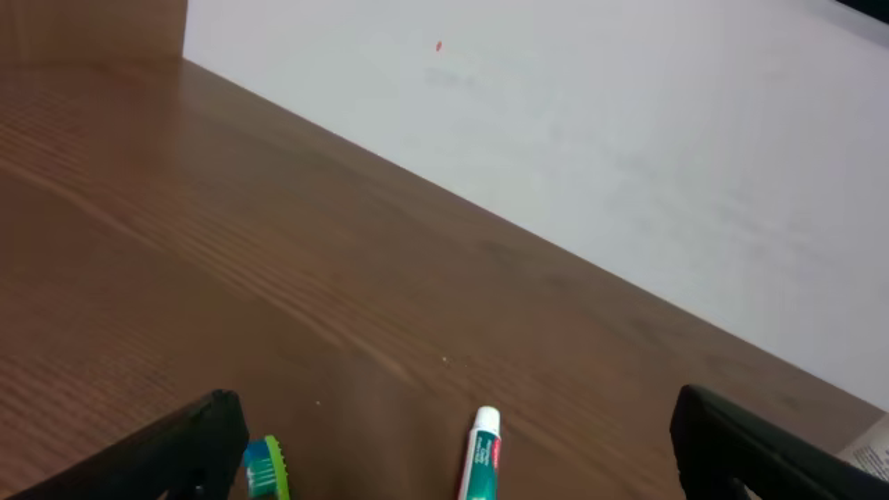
| the toothpaste tube at <482, 450> depth along approach from the jaw tips (m) | 0.123 |
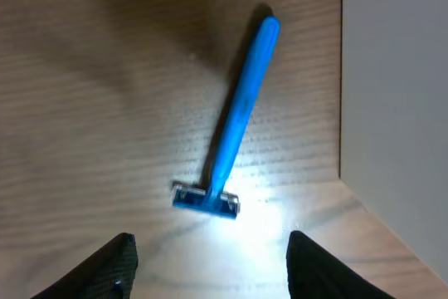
| the blue razor at <211, 200> depth along approach from the jaw tips (m) | 0.055 |
